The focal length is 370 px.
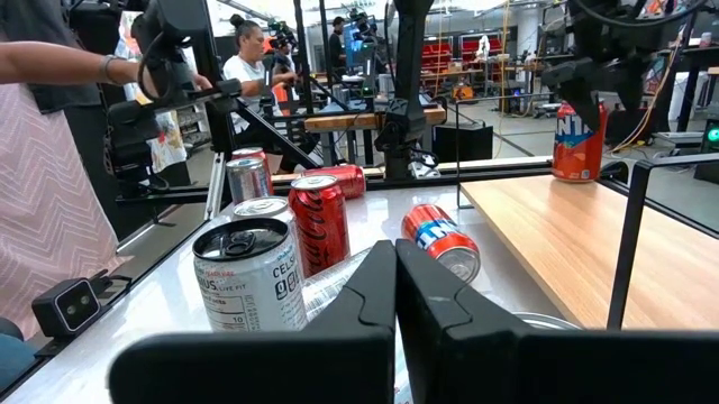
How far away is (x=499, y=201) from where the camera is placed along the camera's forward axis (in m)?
0.523

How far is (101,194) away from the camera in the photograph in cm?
268.5

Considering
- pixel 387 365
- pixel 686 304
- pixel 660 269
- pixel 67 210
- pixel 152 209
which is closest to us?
pixel 387 365

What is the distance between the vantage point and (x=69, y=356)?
0.361m

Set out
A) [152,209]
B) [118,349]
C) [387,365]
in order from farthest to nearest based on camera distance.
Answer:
[152,209], [118,349], [387,365]

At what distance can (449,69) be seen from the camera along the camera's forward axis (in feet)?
15.168

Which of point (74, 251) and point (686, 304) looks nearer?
point (686, 304)

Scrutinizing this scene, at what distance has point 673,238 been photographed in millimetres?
376

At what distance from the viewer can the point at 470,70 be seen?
15.065ft

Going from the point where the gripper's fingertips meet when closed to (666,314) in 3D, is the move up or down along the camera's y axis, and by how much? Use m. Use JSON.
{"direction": "down", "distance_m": 0.067}

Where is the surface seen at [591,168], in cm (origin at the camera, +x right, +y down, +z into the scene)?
(34.5, -5.0, 53.7)

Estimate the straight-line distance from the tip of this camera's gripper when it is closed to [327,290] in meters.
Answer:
0.237

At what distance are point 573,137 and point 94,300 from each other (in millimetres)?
661

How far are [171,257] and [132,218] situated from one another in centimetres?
298.4

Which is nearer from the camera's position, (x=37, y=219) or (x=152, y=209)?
(x=152, y=209)

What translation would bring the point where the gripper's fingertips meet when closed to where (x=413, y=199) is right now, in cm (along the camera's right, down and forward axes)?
(9.3, -2.5, 57.9)

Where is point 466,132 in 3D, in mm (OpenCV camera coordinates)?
(833, -539, 2815)

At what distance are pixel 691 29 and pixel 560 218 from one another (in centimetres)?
442.0

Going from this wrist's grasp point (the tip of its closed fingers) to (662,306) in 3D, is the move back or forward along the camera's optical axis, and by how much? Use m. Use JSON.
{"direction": "forward", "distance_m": 0.172}

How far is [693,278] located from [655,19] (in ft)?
0.982

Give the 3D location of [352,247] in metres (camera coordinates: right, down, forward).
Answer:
(-0.010, 0.065, 0.529)

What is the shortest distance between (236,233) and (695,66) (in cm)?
474.6

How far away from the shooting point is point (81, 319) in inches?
15.48

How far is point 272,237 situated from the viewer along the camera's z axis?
25.7cm

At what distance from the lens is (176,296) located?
44.8 cm

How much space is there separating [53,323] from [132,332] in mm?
74

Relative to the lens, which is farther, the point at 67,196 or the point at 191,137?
the point at 191,137
